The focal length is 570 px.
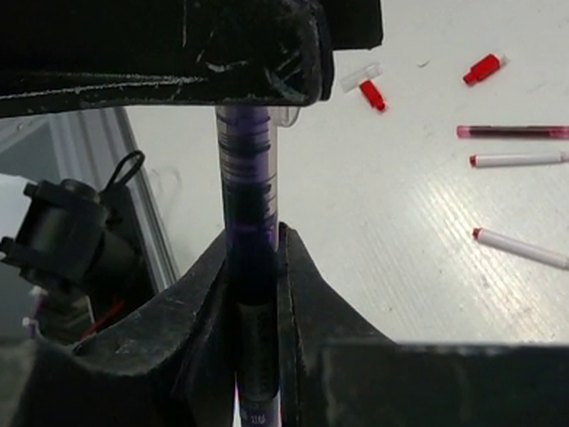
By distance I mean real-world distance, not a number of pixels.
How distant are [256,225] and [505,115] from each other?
0.455 metres

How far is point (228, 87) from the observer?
0.243 ft

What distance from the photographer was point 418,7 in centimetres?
58.0

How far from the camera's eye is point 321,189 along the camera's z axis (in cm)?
54.1

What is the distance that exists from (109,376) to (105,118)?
68.5 centimetres

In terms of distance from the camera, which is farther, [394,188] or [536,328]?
[394,188]

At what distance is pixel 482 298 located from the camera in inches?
17.74

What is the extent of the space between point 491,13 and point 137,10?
548 millimetres

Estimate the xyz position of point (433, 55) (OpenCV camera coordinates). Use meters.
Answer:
(0.146, -0.155, 0.551)

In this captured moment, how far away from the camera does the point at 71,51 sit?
0.081 meters

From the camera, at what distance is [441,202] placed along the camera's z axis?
49.2 cm

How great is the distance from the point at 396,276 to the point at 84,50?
1.402ft

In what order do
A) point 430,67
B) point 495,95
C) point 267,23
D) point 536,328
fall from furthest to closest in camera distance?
point 430,67 → point 495,95 → point 536,328 → point 267,23

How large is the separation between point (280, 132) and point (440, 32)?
0.189 m

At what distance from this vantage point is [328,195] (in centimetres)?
53.6

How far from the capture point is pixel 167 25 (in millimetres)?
73

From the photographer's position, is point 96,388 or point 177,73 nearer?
point 96,388

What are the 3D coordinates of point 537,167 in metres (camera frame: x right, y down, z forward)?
(0.211, -0.038, 0.473)

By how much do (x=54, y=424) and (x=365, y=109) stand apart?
542mm

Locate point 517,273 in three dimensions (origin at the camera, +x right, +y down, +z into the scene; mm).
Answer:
(181, 46, 448)

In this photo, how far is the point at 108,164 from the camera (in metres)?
0.652

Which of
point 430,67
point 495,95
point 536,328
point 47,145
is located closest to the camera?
point 536,328

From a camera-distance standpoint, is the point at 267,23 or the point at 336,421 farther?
the point at 267,23
